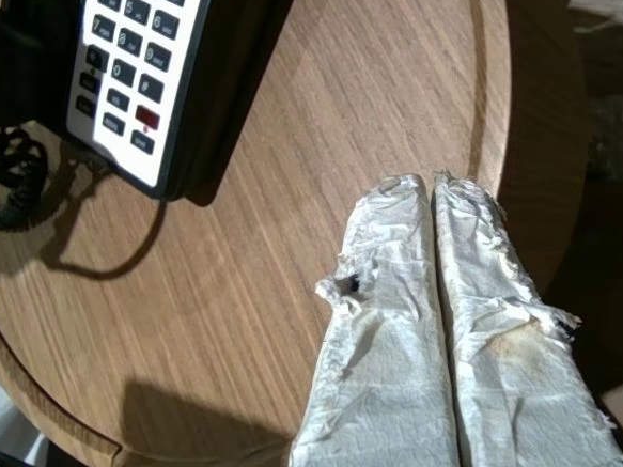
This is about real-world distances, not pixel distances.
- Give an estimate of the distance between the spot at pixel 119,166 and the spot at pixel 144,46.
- 6.3 centimetres.
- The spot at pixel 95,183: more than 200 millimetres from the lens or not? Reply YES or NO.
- YES.
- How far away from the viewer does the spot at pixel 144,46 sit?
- 33.4 centimetres.
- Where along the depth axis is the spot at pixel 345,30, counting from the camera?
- 31.3 centimetres.
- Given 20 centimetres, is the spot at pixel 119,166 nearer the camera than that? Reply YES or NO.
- NO.
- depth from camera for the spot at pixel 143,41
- 33.3 centimetres.
